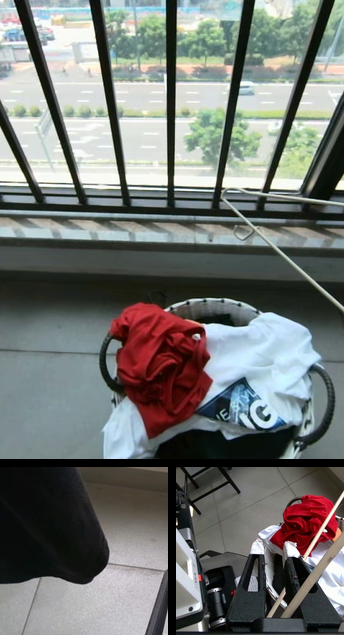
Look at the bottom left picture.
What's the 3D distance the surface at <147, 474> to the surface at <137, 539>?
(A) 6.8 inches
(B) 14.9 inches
A
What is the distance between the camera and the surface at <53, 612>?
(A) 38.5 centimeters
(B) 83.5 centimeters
B
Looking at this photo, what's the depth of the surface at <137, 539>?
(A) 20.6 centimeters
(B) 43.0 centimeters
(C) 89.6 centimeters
C
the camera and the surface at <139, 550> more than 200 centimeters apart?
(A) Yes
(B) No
B
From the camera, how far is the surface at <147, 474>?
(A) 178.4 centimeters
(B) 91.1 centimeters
B
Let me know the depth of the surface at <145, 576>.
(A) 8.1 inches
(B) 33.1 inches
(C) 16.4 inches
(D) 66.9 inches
B
